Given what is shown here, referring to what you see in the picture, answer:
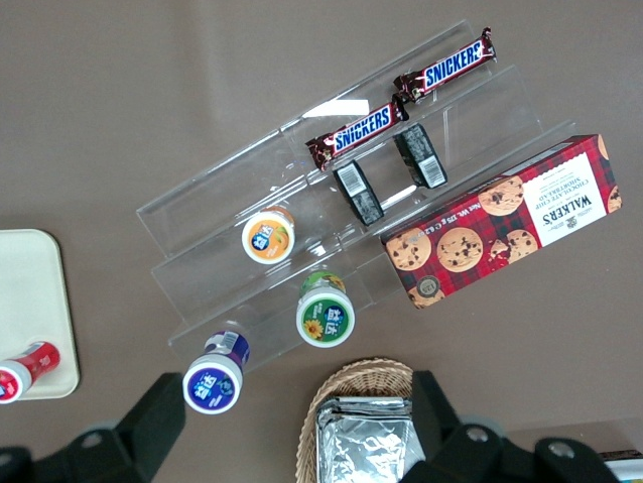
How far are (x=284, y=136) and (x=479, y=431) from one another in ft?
1.602

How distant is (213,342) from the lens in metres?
0.429

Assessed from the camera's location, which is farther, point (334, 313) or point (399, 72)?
point (399, 72)

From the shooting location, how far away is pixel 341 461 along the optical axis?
1.832 feet

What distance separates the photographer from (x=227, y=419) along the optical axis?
623 mm

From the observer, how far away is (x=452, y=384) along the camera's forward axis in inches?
24.61

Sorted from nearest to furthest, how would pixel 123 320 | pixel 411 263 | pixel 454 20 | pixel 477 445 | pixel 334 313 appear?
1. pixel 477 445
2. pixel 334 313
3. pixel 411 263
4. pixel 454 20
5. pixel 123 320

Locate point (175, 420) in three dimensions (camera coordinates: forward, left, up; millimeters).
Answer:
(133, 47, -59)

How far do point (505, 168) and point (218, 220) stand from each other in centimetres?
40.0

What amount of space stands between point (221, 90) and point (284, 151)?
11.6cm

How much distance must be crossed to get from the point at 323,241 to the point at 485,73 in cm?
31.0

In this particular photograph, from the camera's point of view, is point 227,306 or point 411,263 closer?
point 411,263

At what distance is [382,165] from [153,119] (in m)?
0.317

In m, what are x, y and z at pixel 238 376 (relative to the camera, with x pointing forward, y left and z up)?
(0.391, 0.080, -0.131)

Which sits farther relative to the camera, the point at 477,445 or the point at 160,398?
the point at 160,398

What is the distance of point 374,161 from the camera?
556 mm

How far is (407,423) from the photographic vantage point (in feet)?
1.859

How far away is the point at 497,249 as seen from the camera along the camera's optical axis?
408mm

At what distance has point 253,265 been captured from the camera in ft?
1.877

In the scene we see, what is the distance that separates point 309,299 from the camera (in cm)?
37.2

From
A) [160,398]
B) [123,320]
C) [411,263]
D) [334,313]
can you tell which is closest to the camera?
[160,398]

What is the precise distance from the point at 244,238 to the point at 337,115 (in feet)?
0.786

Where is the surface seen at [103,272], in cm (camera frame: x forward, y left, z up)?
(58.3, 31.3, -4.5)
